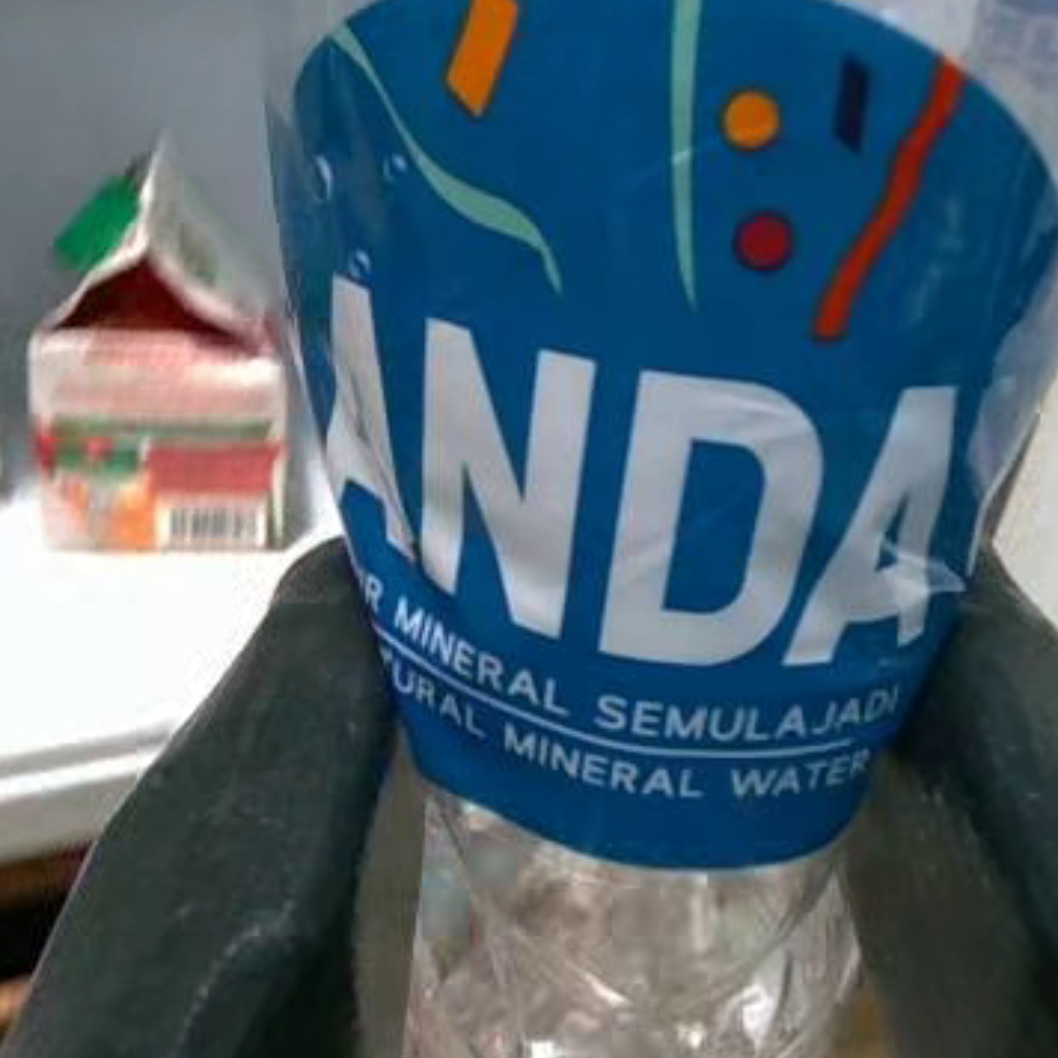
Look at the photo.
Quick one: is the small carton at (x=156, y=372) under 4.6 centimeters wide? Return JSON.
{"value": false}
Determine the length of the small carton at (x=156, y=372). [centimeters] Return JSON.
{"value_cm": 11.5}
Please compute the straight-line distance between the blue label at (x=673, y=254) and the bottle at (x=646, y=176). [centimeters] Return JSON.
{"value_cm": 0.4}
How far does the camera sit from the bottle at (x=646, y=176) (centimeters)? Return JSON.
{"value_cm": 5.6}
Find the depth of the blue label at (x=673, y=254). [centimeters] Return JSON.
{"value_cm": 5.7}
